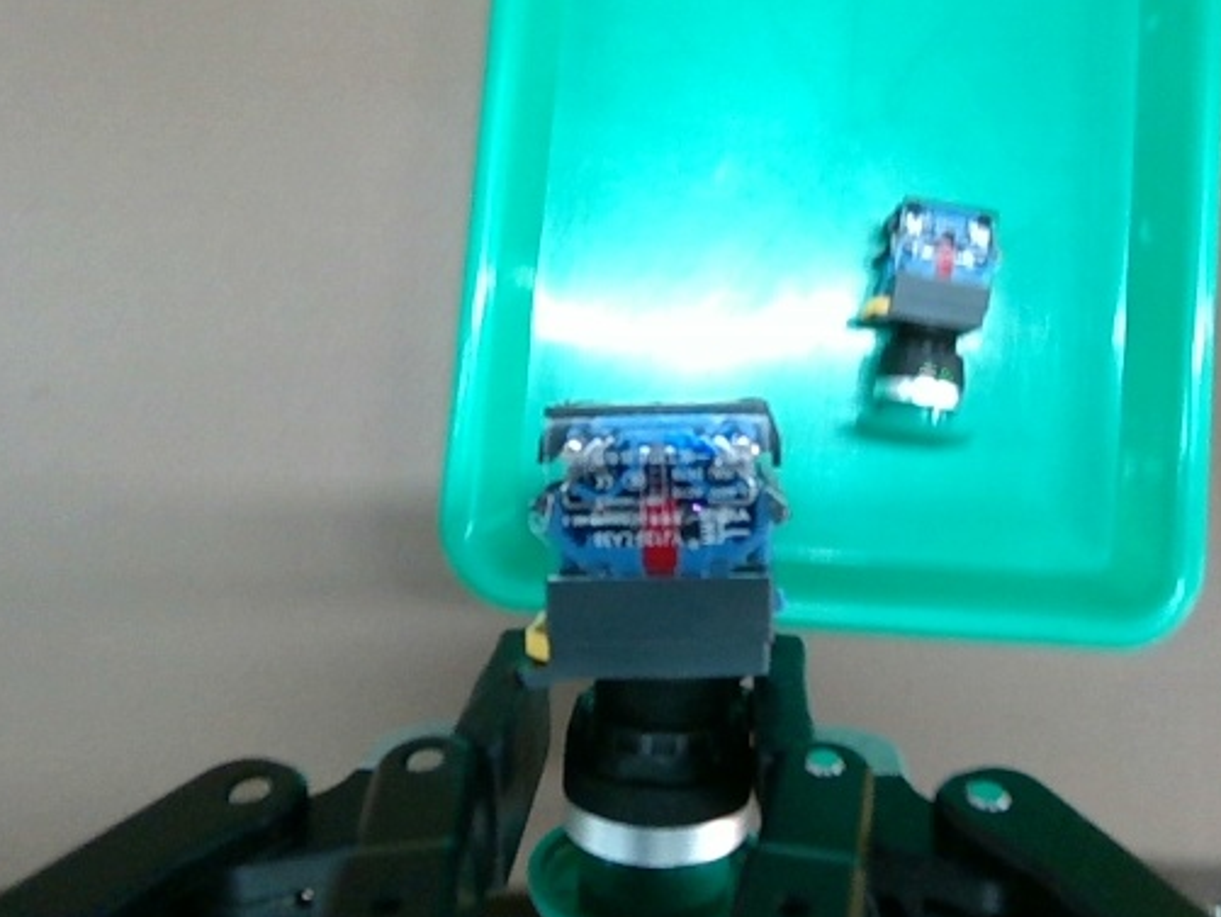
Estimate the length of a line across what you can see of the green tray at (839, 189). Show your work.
Real size ≈ 25.0 cm
Opposite edges: (478, 173), (1217, 206)
Apparent size = sqrt((1217 - 478)^2 + (206 - 173)^2) = 740 px
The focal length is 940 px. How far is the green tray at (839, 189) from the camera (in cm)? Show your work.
Distance = focal length * real size / apparent size = 940 * 25.0 / 740 = 31.8 cm
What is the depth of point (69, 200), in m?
0.322
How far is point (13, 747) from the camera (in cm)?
31.0
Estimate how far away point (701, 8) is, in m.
0.339
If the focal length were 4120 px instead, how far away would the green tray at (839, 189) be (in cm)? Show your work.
Distance = focal length * real size / apparent size = 4120 * 25.0 / 740 = 139.2 cm
